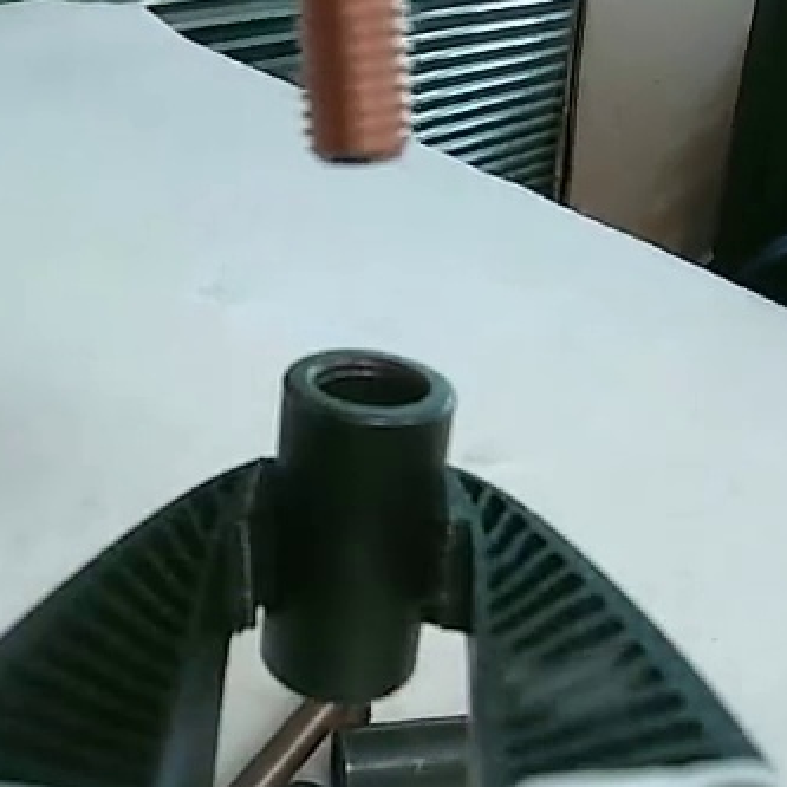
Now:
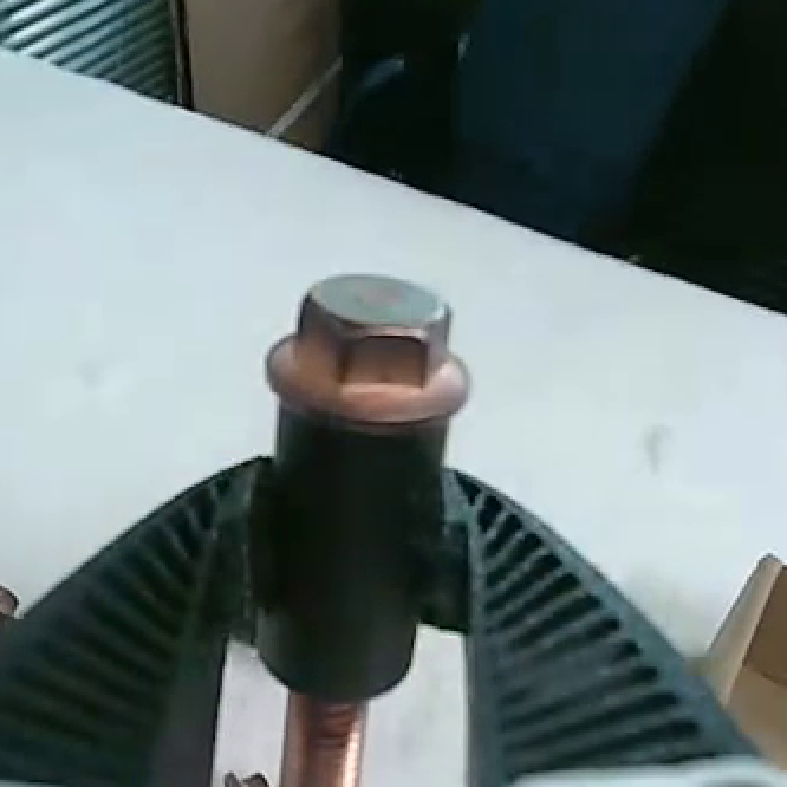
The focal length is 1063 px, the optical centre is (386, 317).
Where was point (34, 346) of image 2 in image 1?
hidden
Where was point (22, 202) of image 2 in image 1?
[423, 275]
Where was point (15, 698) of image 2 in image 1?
on the gripper
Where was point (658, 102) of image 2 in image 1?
out of view
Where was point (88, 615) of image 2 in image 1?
on the gripper
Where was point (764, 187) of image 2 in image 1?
out of view
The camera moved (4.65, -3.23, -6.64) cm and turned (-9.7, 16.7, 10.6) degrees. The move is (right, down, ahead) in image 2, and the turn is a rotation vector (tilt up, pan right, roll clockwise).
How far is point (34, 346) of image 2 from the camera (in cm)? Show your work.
Same point in image 1: hidden, so can't triangulate
Depth ≈ 43.8 cm
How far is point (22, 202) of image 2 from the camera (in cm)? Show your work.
Same point in image 1: (423, 275)
Lens distortion: small
Corrected for the turn = (423, 275) rotated by (9.7, -16.7, -10.6) degrees = (79, 110)
Parallax in y = 110 − 202 = -92 px
Pixels from centre = 110 − 317 = -207 px
Depth = (focal length × move down − pixels from centre × move ahead) / parallax = (1063 × (-3.23) − (-207) × (-6.64)) / (-92) = (-3433.49 − 1374.48) / (-92) = -4807.97 / (-92) = 52.3 cm
